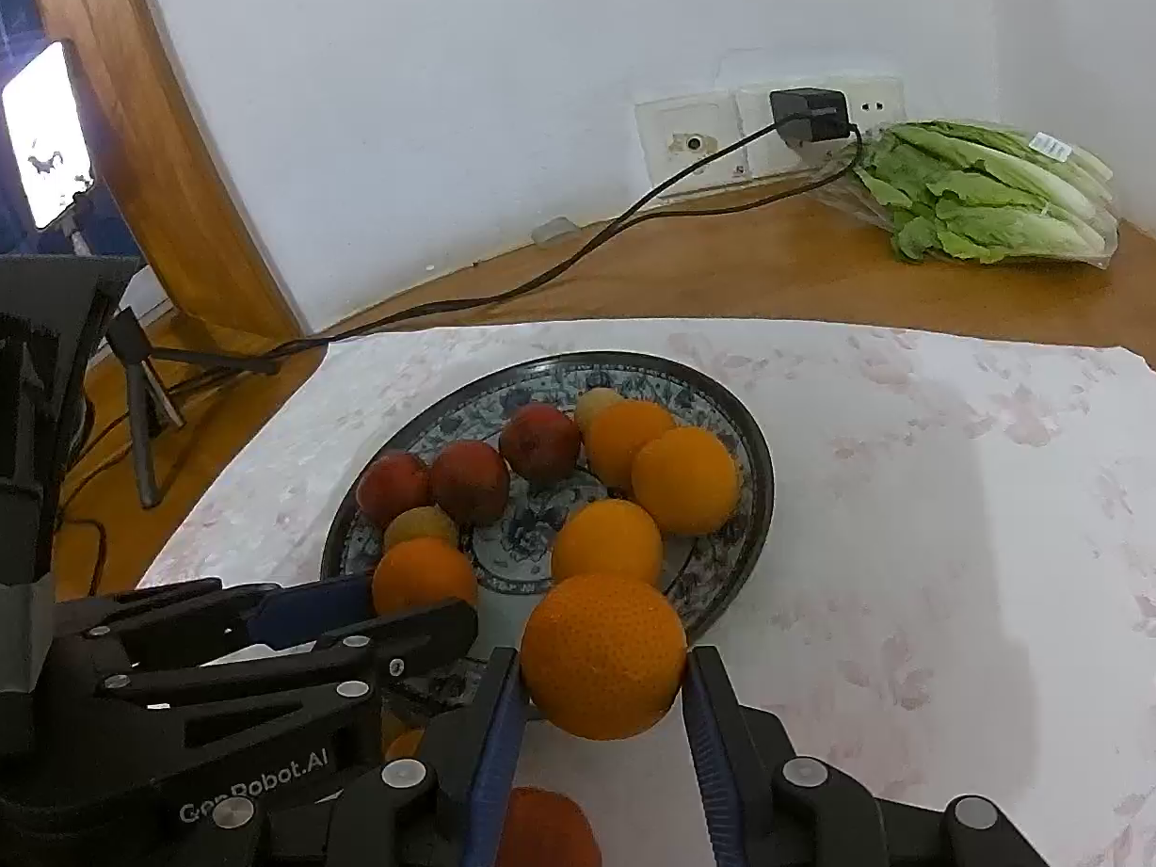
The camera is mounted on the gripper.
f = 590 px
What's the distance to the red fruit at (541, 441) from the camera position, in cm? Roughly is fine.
21 cm.

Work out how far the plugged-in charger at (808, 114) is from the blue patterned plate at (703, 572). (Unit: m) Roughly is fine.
0.38 m.

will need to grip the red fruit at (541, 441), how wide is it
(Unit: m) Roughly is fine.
0.03 m.

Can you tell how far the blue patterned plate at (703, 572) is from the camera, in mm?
181 mm.

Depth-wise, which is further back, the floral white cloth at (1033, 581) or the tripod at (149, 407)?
The tripod.

